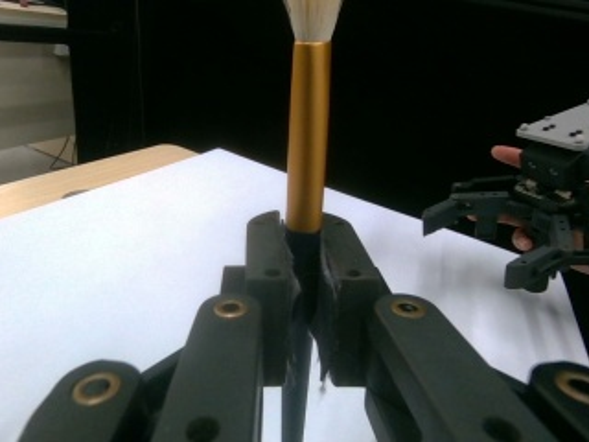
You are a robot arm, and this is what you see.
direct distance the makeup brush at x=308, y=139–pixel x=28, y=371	22.9cm.
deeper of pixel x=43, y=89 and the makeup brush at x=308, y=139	Pixel x=43, y=89.
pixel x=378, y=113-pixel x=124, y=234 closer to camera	Pixel x=124, y=234.
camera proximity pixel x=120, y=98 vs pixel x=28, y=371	Pixel x=28, y=371.
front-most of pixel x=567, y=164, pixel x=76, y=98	Pixel x=567, y=164.
